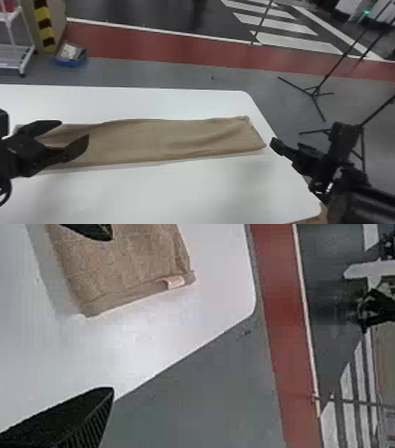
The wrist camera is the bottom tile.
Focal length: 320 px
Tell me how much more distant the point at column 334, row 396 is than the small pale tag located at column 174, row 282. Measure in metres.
about 3.5 meters
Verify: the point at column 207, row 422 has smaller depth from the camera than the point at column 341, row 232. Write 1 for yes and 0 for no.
1
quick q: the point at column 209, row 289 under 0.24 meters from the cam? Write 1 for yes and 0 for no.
0
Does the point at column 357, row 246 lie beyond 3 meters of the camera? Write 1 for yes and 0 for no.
1
